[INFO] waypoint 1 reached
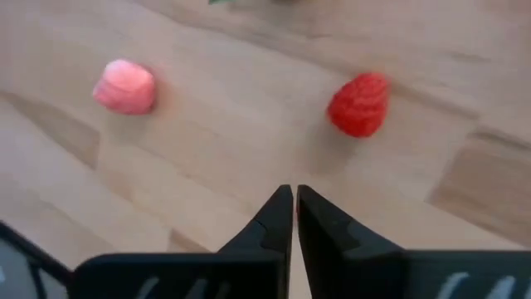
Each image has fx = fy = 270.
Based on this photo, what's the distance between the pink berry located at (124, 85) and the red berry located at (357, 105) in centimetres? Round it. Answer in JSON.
{"estimate_cm": 12}
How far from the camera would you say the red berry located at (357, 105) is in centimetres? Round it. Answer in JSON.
{"estimate_cm": 10}
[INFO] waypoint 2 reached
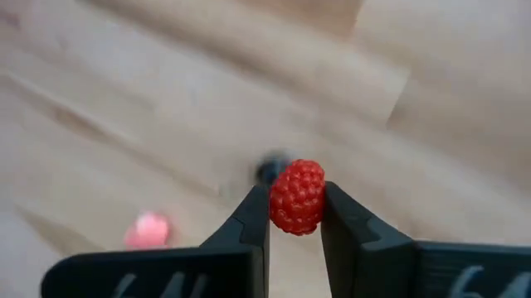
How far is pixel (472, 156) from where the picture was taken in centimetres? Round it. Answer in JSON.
{"estimate_cm": 17}
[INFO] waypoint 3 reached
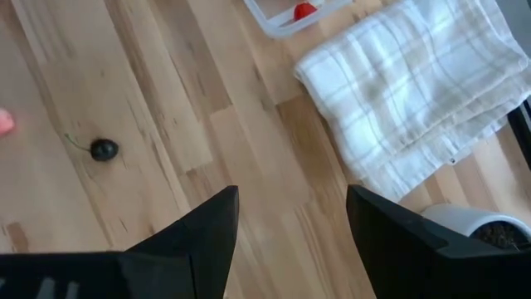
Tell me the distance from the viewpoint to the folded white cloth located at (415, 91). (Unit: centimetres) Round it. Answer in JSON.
{"estimate_cm": 31}
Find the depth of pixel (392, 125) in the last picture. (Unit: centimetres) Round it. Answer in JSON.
{"estimate_cm": 30}
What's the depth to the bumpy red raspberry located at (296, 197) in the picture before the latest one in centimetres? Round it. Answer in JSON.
{"estimate_cm": 10}
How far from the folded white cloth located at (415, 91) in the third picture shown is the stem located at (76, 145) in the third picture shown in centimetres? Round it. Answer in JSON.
{"estimate_cm": 38}
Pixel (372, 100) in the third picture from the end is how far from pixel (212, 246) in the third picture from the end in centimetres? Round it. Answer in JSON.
{"estimate_cm": 13}
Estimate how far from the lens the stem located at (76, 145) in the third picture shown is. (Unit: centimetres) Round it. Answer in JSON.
{"estimate_cm": 29}
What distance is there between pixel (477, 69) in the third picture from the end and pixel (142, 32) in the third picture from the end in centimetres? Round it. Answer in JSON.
{"estimate_cm": 17}
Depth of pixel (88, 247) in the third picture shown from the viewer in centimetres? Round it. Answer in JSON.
{"estimate_cm": 28}
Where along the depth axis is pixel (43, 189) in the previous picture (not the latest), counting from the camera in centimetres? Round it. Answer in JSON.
{"estimate_cm": 24}
